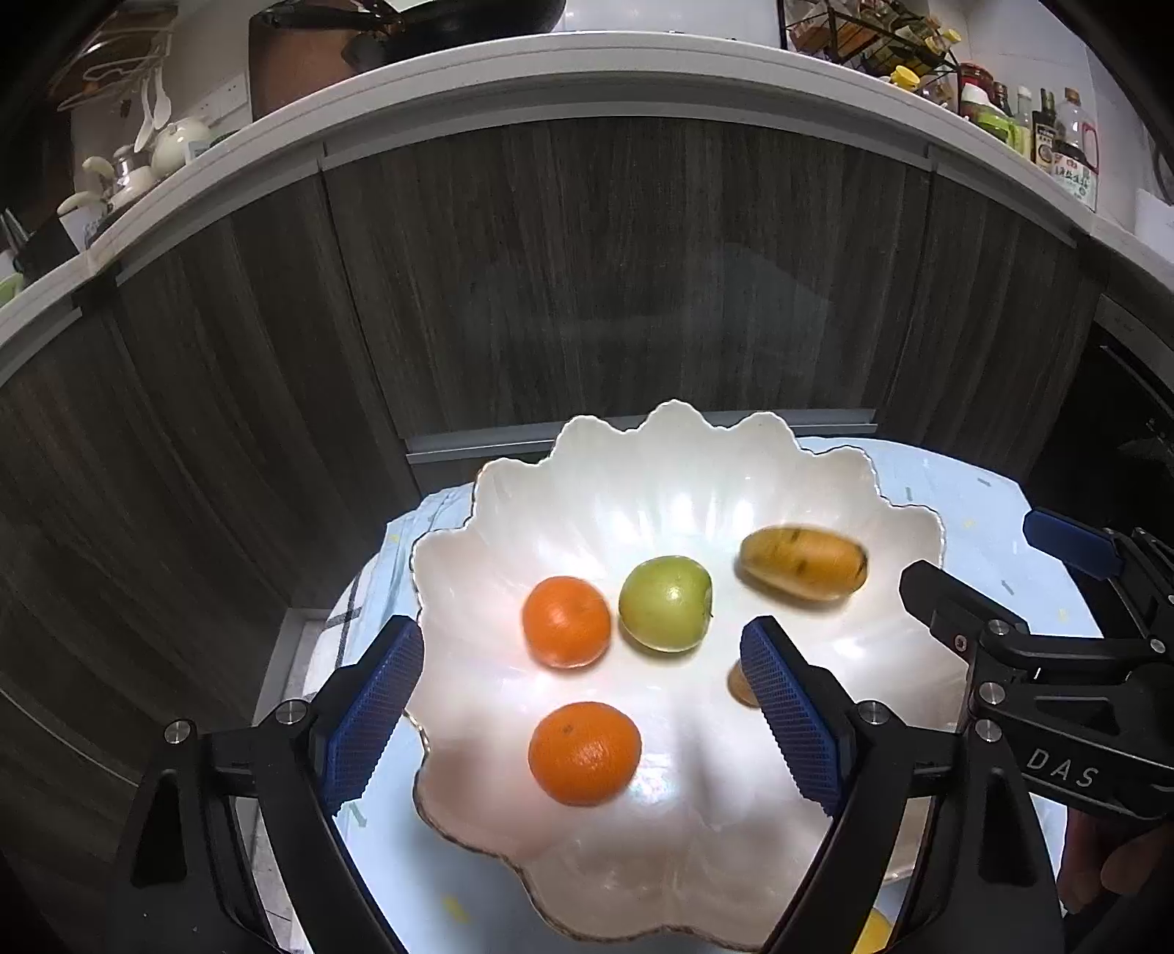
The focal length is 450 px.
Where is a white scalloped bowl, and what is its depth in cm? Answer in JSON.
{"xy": [706, 846], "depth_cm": 14.7}
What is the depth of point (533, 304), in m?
0.387
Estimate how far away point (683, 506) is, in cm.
27.6
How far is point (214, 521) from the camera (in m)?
0.548
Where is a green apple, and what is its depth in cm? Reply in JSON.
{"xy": [666, 597], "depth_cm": 19.8}
